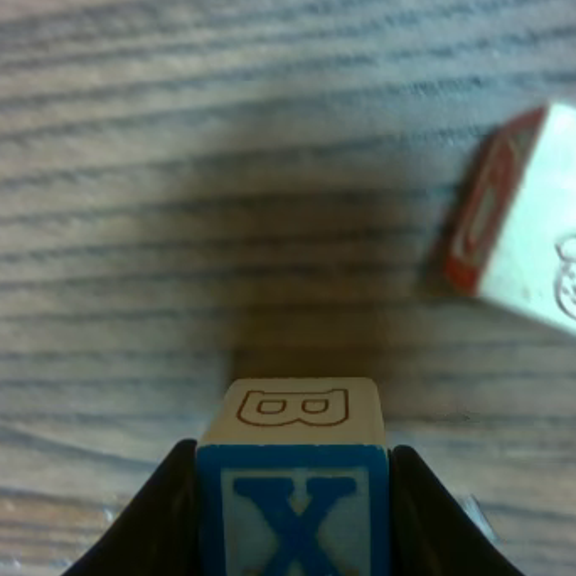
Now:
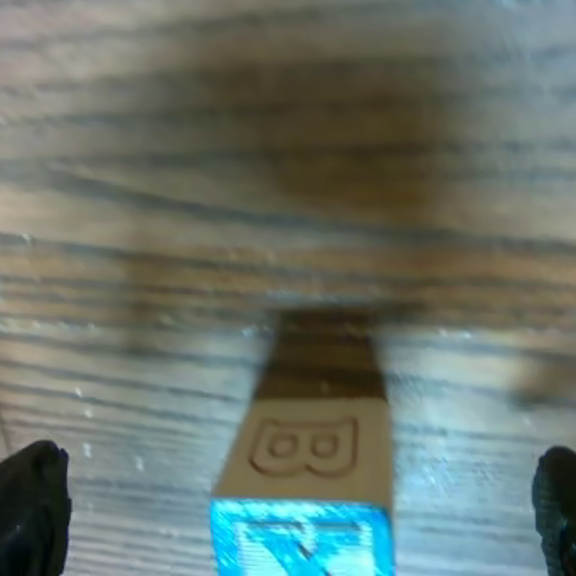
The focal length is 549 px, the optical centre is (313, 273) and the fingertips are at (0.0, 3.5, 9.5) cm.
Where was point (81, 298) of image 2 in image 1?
[7, 537]
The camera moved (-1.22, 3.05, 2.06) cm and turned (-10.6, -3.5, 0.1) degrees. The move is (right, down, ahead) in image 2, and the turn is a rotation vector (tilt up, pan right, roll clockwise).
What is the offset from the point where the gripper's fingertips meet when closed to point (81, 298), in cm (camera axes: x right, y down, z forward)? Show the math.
Match in image 1: (7, 537)
Lens distortion: small
Corrected for the turn = (7, 537) rotated by (10.6, 3.5, -0.1) degrees = (68, 416)
Disparity in y = 416 - 298 = 118 px
Pixels from centre = 416 - 273 = 143 px
Depth = (focal length * move down - pixels from centre * move ahead) / disparity = (549 * 3.05 - 143 * 2.06) / 118 = (1674.45 - 294.58) / 118 = 1379.87 / 118 = 11.7 cm
Right of the camera = (x - centre x) * depth / focal length = (81 - 313) * 11.7 / 549 = -4.9 cm
Down from the camera = (y - centre y) * depth / focal length = (298 - 273) * 11.7 / 549 = 0.5 cm
Offset = (right, down, depth) - fingertips = (-4.9, 0.5, 11.7) - (0.0, 3.5, 9.5) = (-4.9, -3.0, 2.2) cm
Between the fingers? no
